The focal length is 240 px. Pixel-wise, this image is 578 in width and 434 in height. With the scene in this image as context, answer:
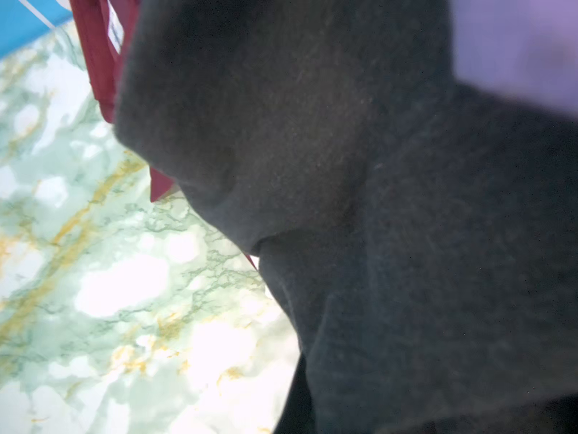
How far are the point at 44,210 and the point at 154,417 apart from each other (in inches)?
7.41

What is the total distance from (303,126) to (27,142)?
0.308 metres

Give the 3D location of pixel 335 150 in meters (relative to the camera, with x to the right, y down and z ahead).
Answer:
(0.012, -0.016, 0.063)

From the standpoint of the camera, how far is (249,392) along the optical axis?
0.596ft

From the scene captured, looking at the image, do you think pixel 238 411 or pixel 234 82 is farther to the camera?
pixel 238 411

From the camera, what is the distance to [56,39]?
0.827ft

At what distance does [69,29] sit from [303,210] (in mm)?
320

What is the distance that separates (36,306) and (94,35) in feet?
0.686

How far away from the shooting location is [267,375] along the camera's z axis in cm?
18.0

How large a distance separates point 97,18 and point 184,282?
18.6cm

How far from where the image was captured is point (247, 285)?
0.618ft

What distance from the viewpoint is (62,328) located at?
0.222m

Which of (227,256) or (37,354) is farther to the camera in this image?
(37,354)

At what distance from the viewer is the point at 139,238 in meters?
0.213

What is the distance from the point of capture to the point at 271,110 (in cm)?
6.1

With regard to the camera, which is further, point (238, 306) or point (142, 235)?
point (142, 235)

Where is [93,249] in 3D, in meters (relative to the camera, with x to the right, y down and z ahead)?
(-0.162, 0.025, 0.222)

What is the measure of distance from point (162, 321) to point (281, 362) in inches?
3.88

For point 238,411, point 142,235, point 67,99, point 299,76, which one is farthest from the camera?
point 67,99

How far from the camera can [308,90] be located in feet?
0.188

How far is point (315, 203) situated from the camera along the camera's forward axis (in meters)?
0.073

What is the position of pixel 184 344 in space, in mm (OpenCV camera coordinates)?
(-78, 91, 196)

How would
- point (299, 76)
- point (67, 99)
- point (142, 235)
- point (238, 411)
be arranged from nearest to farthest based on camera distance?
point (299, 76), point (238, 411), point (142, 235), point (67, 99)
